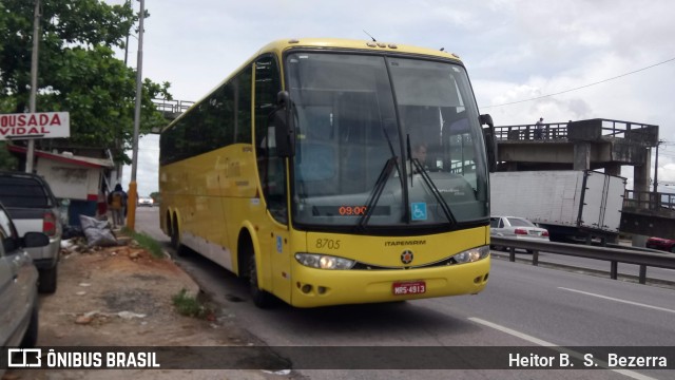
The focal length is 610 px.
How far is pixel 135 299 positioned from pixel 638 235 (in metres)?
33.0

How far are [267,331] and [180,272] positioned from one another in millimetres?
4166

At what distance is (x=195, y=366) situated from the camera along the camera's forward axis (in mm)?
5609

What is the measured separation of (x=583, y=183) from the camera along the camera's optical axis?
2750cm

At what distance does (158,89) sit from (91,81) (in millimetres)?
4205

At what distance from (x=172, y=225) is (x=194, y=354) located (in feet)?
34.0

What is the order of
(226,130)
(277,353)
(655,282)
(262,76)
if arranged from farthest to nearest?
1. (655,282)
2. (226,130)
3. (262,76)
4. (277,353)

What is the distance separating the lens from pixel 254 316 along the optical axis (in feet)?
26.4

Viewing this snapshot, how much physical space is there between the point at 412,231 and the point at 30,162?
11123mm

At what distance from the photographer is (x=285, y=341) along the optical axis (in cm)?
676

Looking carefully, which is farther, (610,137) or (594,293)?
(610,137)

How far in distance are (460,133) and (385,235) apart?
66.5 inches

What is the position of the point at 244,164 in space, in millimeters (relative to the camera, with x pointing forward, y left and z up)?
(8602, 1315, 364)

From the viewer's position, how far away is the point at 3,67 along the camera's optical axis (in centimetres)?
1917

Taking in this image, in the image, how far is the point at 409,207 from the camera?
22.3ft

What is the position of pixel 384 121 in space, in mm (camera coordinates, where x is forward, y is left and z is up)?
(6992, -537, 779)

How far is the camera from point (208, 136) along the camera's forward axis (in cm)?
1134

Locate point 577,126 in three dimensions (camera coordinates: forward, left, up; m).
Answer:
(34.88, -13.70, 3.64)

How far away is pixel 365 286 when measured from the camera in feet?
21.6

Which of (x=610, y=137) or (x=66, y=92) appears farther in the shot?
(x=610, y=137)

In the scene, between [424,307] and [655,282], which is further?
[655,282]

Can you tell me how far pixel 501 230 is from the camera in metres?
23.4

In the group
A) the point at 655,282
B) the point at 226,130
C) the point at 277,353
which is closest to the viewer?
the point at 277,353
